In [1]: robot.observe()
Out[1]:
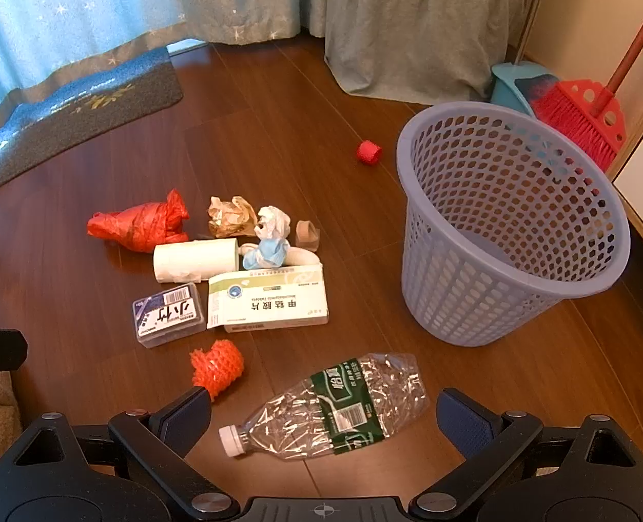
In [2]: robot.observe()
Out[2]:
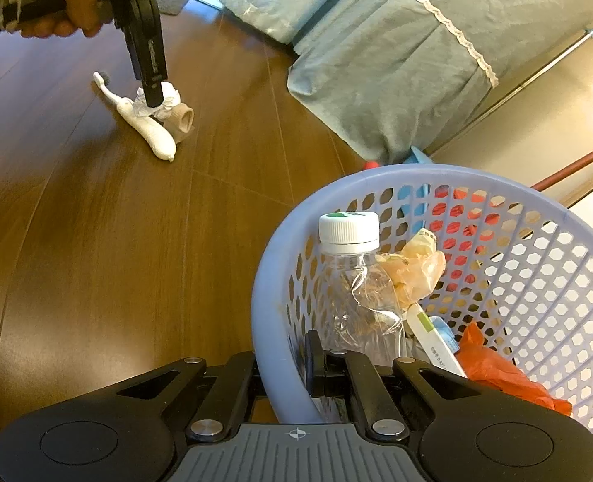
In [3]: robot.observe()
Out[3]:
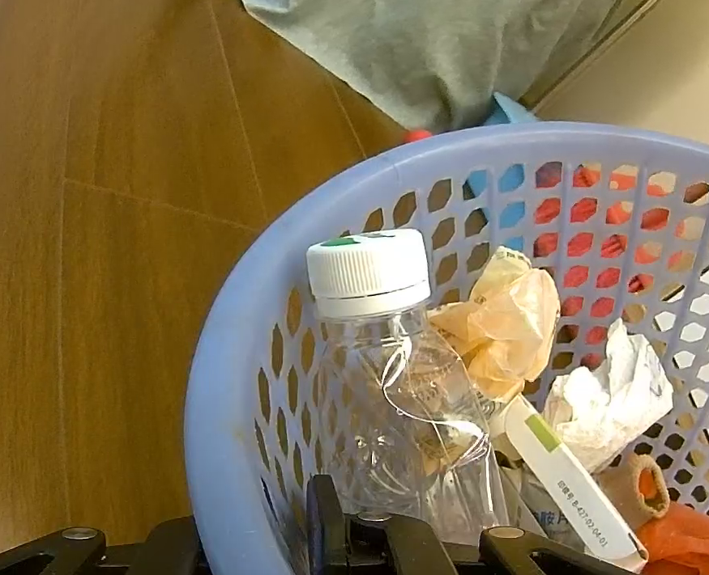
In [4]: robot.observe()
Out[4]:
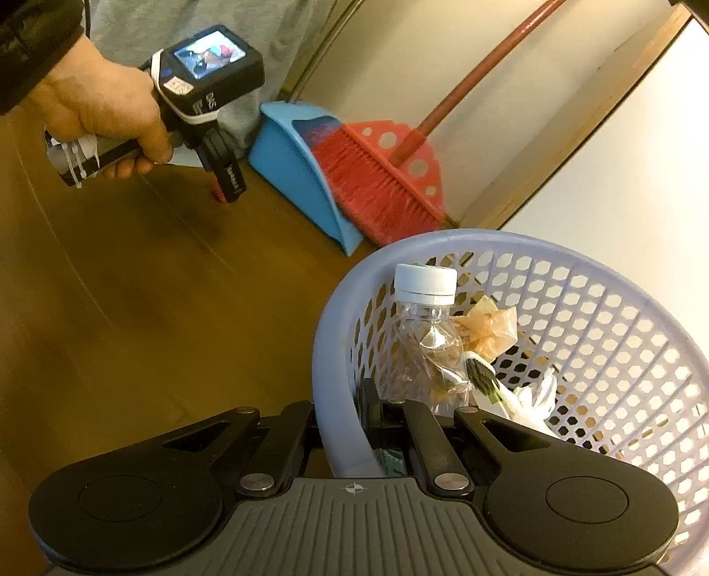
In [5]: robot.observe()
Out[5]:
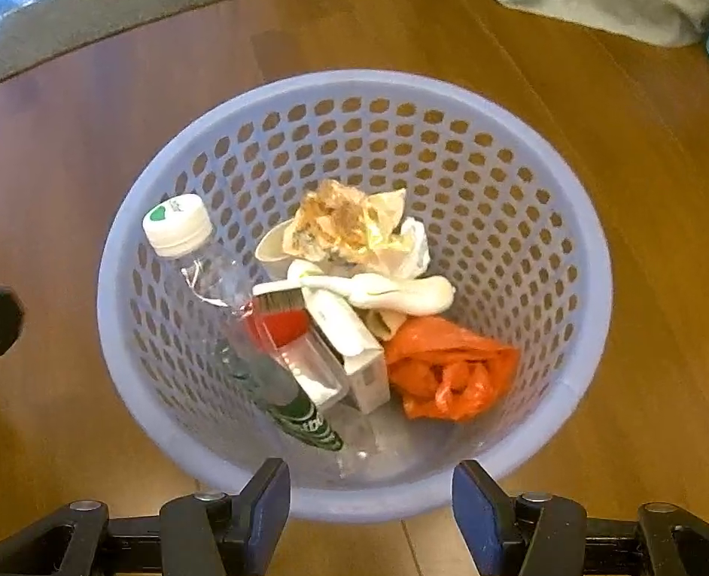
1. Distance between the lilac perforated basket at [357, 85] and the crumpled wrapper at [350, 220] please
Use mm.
83 mm
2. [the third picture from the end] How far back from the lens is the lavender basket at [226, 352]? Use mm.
112 mm
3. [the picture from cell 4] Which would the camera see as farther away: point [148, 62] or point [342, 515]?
Point [148, 62]
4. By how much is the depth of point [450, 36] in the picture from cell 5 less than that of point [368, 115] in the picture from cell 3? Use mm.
110 mm
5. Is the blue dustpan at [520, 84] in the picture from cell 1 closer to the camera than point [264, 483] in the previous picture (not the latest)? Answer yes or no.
No
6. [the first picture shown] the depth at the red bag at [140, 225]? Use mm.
485 mm
